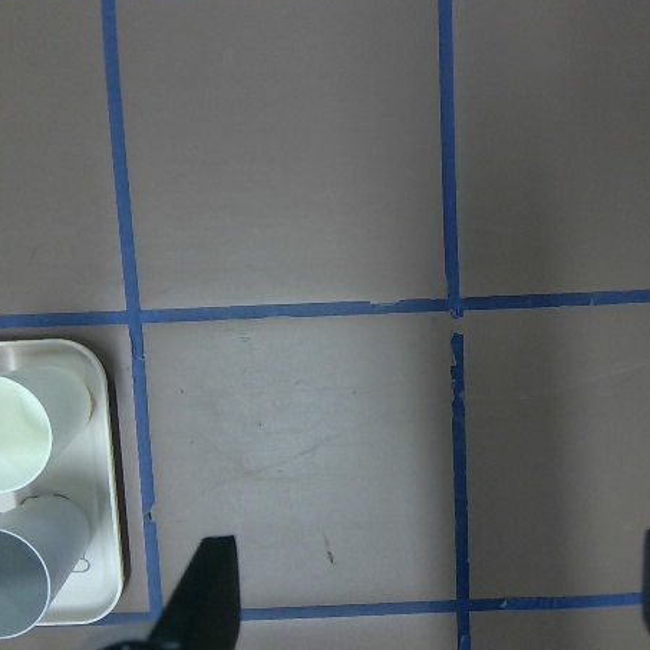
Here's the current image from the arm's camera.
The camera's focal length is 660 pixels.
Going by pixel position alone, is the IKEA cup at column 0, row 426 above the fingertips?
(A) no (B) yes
B
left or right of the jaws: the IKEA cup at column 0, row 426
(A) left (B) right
A
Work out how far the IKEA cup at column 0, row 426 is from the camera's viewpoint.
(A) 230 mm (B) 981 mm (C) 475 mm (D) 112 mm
C
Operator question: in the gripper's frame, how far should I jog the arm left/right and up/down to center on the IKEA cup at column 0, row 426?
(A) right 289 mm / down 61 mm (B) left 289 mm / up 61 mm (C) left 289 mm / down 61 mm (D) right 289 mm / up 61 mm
C
